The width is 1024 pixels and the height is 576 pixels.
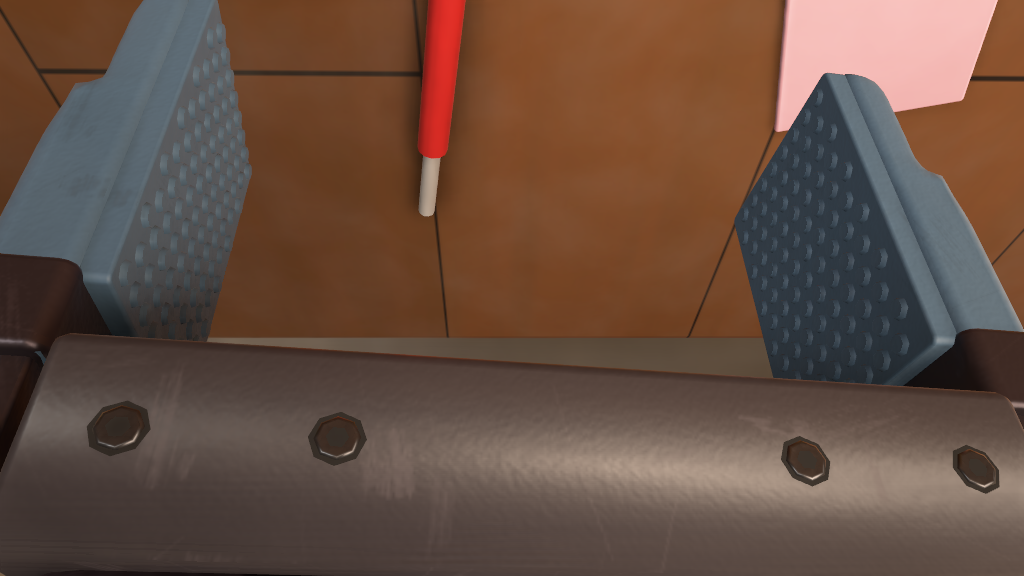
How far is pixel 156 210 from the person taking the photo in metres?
0.09

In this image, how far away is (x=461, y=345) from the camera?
1089 mm

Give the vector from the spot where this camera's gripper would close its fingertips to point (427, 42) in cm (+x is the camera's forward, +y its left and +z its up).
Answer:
(12.0, 3.0, 5.5)

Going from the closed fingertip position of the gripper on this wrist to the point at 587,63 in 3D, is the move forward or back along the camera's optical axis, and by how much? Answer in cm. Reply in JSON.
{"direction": "forward", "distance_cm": 13.9}

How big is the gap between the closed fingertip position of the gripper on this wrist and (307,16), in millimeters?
155

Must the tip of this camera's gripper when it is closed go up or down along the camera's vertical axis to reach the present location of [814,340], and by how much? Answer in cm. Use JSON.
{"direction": "down", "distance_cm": 3.7}

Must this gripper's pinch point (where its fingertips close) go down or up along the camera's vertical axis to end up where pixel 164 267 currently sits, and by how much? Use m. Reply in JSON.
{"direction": "down", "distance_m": 0.026}

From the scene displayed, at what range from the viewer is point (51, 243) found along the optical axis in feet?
0.25

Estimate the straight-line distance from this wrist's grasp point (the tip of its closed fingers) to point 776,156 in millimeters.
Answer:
47

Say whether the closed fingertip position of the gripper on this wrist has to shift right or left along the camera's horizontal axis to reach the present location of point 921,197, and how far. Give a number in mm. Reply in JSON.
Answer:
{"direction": "right", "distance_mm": 57}

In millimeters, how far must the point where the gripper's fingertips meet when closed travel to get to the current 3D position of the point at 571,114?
165

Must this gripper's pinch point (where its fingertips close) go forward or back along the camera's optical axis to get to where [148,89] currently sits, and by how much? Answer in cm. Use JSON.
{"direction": "back", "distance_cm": 3.6}

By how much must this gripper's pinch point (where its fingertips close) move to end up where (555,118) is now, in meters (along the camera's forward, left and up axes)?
(0.160, -0.016, 0.038)

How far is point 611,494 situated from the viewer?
64 mm

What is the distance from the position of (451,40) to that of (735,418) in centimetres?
20.4

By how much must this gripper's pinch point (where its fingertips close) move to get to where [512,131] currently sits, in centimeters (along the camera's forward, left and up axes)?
(16.5, 0.1, 3.4)

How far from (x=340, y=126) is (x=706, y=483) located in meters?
0.25

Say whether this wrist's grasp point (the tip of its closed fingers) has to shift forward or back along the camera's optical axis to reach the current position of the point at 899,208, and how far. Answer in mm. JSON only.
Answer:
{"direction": "back", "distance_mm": 26}

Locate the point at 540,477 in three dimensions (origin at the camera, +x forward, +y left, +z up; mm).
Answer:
(64, -2, -17)

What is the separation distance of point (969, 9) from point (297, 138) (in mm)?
249
